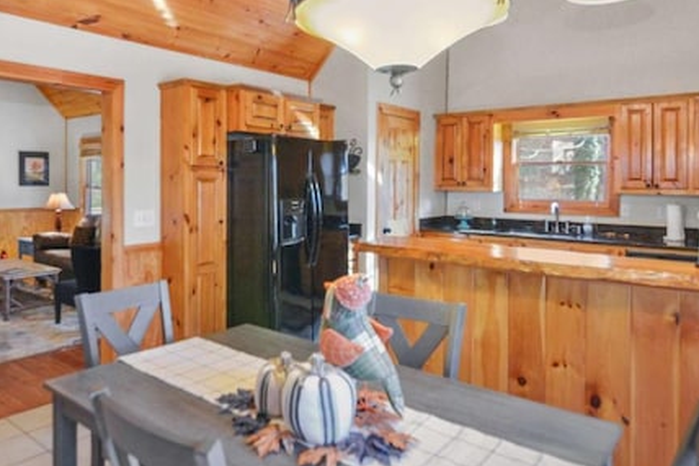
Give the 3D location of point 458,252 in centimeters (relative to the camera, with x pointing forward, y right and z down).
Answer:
(248, 51, 8)

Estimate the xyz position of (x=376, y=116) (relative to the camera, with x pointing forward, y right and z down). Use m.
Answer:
(4.67, 0.24, -1.08)

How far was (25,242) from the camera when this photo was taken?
714cm

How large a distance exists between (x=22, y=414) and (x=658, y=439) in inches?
132

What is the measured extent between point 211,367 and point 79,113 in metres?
7.43

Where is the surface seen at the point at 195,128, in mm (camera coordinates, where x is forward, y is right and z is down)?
(3495, -1105, -748)

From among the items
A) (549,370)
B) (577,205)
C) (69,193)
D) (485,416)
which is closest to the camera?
(485,416)

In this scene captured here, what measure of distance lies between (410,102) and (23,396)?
162 inches

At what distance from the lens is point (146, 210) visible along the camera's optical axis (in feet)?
11.8

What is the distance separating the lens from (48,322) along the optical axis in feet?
16.0

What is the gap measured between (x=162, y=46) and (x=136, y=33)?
24 centimetres

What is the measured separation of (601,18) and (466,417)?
454 cm

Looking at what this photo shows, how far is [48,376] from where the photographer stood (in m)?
3.63

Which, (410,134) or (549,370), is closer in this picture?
(549,370)

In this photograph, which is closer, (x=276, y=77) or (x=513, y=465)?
(x=513, y=465)

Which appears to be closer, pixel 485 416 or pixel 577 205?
pixel 485 416

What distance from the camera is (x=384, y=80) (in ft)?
15.5

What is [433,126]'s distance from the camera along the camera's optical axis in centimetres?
554

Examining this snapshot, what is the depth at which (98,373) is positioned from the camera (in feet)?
5.67

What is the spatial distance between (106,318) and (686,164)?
4465 millimetres

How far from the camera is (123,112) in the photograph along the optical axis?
339 centimetres

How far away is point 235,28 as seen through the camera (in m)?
3.80

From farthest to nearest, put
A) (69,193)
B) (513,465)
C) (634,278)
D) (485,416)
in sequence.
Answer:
(69,193) > (634,278) > (485,416) > (513,465)
